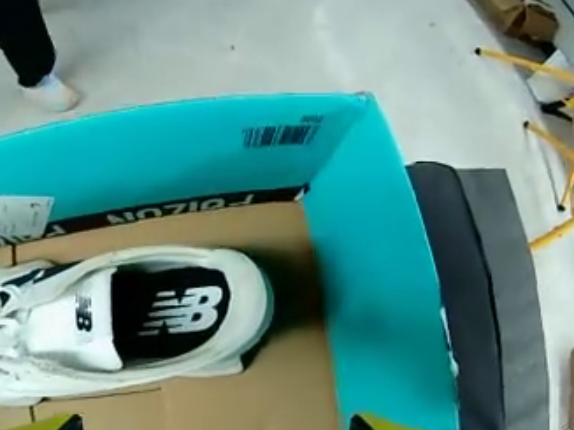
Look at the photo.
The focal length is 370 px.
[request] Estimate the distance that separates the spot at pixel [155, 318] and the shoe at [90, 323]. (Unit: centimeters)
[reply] 6.8 centimeters.
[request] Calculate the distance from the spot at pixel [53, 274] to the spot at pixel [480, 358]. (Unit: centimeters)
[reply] 38.1 centimeters.
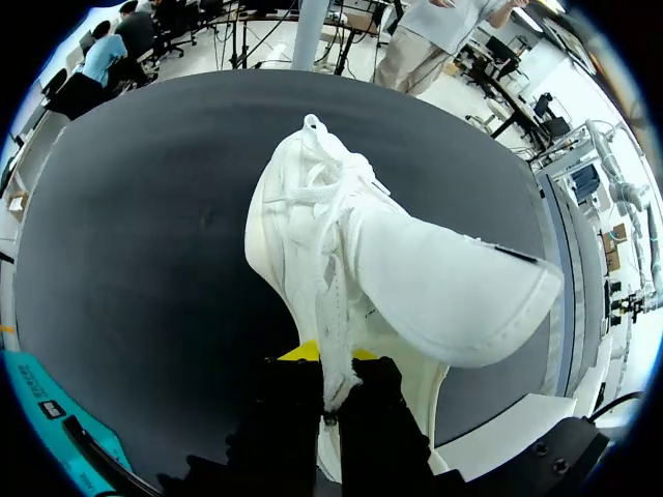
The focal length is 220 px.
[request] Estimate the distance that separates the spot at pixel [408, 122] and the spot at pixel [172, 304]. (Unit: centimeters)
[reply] 47.0 centimeters.
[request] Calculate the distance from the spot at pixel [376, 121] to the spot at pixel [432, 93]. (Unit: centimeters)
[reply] 245.2 centimeters.
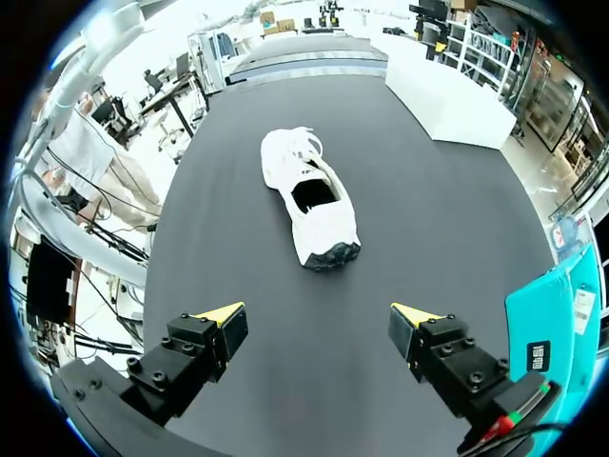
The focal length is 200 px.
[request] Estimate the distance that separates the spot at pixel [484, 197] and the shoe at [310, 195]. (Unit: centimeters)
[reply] 39.0 centimeters.
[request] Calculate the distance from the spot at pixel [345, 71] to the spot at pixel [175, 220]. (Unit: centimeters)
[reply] 84.2 centimeters.
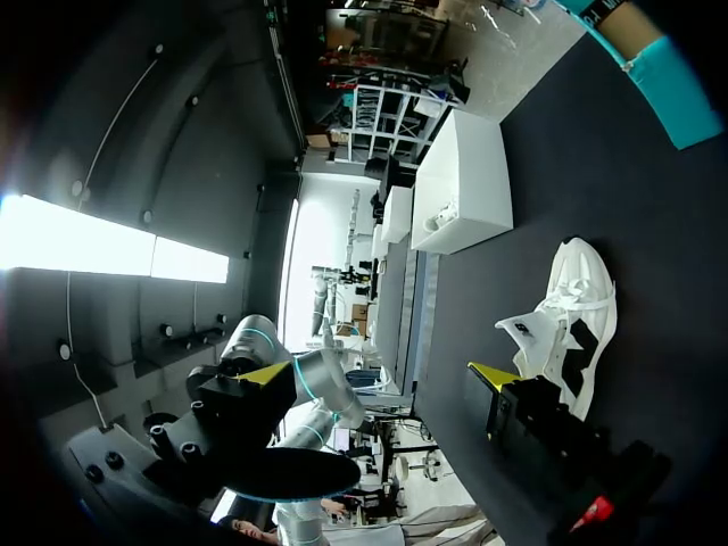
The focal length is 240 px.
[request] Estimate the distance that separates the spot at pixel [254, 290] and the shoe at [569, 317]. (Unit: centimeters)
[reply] 505.2 centimeters.
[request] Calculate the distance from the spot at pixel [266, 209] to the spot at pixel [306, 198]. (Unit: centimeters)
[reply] 89.2 centimeters.
